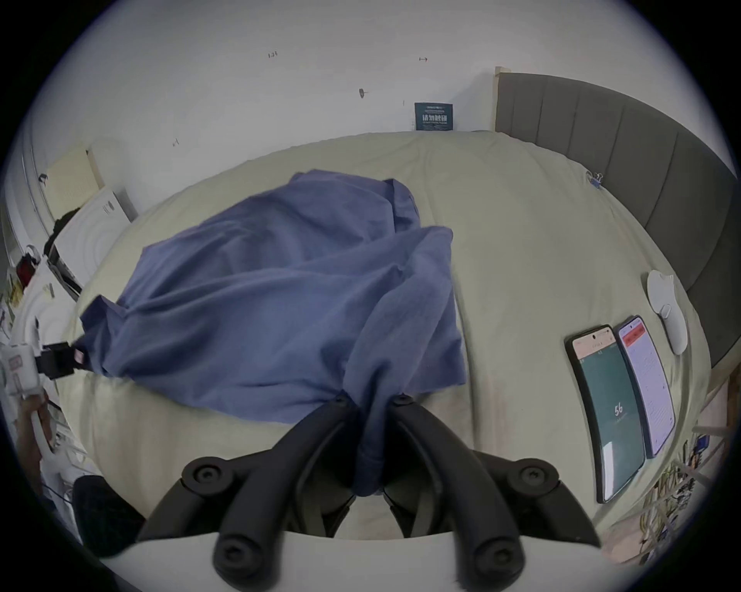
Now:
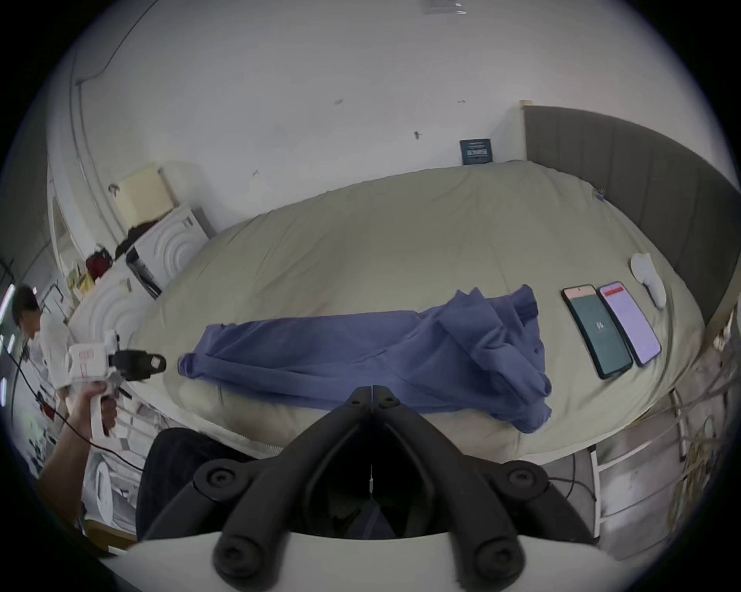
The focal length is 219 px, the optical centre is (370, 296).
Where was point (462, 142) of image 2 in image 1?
[417, 105]
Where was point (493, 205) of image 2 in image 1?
[450, 174]
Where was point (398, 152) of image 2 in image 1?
[337, 114]
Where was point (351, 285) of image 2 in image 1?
hidden
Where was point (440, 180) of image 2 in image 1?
[381, 143]
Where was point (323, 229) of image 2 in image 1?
[213, 211]
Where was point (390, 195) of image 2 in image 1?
[310, 160]
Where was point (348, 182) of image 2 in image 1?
[275, 149]
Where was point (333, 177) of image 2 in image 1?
[259, 144]
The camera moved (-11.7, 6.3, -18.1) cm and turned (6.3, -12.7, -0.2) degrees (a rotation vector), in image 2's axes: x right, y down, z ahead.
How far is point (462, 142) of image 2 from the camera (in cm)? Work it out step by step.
In image 1: (417, 105)
Lens distortion: too large to triangulate
Estimated depth ≈ 90.9 cm
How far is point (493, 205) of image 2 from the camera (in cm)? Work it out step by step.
In image 1: (450, 174)
Lens distortion: too large to triangulate
Estimated depth ≈ 50.8 cm
